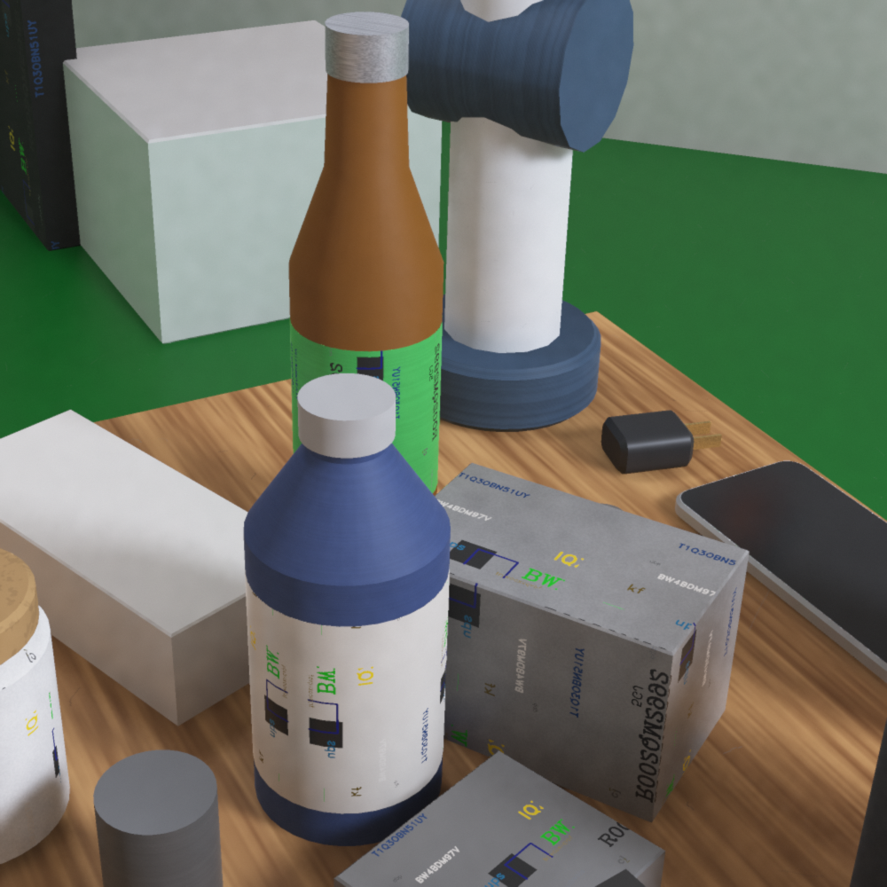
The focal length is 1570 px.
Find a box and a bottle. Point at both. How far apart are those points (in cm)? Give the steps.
Box: at (584, 638), depth: about 52.2 cm
Bottle: at (347, 624), depth: about 48.3 cm
Offset in the image plane: about 7.7 cm
Depth offset = 52.2 - 48.3 = 3.9 cm
Straight-line distance = sqrt(offset in the image plane^2 + depth offset^2) = sqrt(7.7^2 + 3.9^2) = 8.6 cm
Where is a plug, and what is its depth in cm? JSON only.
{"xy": [654, 441], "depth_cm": 73.5}
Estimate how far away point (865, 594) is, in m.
0.650
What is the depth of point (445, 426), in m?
0.778
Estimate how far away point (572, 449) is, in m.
0.762
